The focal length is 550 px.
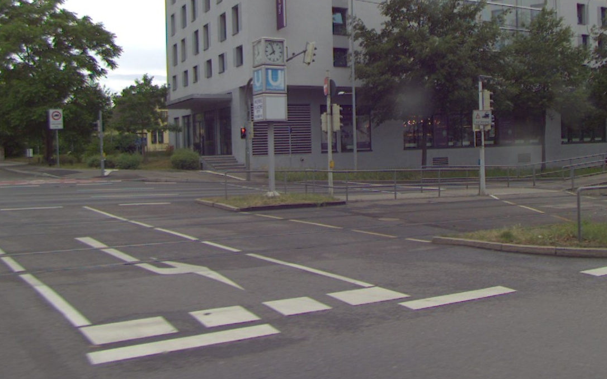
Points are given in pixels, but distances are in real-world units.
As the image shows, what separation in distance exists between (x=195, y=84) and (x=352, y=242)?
39334 millimetres

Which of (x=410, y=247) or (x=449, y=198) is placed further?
(x=449, y=198)

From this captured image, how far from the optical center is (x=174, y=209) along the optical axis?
47.2ft

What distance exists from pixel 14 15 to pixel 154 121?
1341 cm

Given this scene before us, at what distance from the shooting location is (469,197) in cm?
1773

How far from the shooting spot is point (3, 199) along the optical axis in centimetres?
1646

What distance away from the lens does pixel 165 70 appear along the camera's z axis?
2144 inches

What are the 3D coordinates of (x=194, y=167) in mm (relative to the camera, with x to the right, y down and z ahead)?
(-6805, -1331, 34639)

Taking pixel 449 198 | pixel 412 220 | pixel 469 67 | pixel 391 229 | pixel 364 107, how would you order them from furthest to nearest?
pixel 364 107 → pixel 469 67 → pixel 449 198 → pixel 412 220 → pixel 391 229

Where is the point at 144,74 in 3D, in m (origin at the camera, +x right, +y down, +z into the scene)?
(-10.94, -7.57, 37.37)

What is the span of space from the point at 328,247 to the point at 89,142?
1317 inches

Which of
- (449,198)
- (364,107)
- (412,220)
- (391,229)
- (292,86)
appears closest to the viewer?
(391,229)

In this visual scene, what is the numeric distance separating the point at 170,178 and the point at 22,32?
20.1 meters

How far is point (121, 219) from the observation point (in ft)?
39.7

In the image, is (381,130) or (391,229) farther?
(381,130)

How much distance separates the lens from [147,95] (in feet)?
128

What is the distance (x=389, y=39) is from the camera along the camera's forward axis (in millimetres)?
33654

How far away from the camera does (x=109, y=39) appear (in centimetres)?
4589

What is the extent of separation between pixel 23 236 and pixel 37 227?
1145mm

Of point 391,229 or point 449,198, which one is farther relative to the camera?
point 449,198

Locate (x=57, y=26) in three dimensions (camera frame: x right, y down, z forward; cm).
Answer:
(-1801, -1146, 3959)

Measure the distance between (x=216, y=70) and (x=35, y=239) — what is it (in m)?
33.6

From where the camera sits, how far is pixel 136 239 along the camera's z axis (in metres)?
9.41
